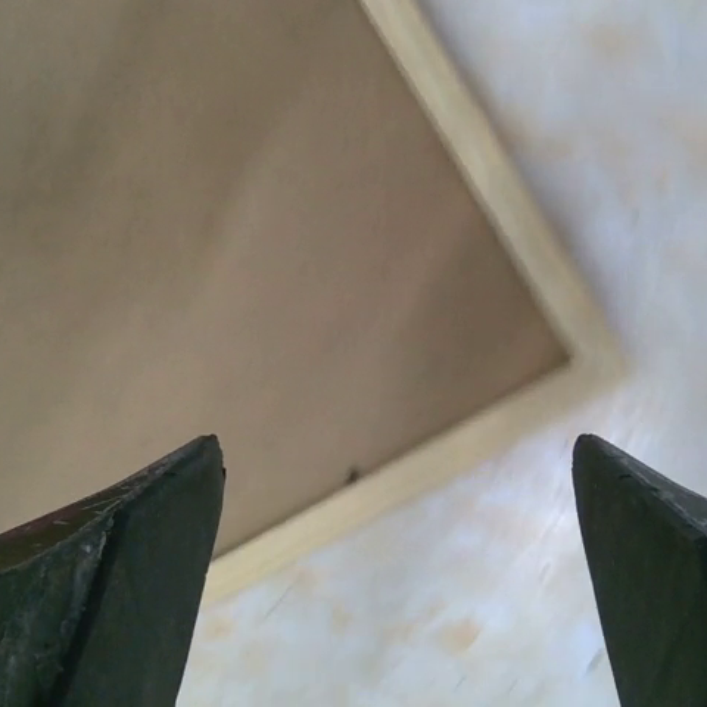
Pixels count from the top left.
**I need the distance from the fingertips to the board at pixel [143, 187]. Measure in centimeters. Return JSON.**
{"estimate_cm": 17.6}

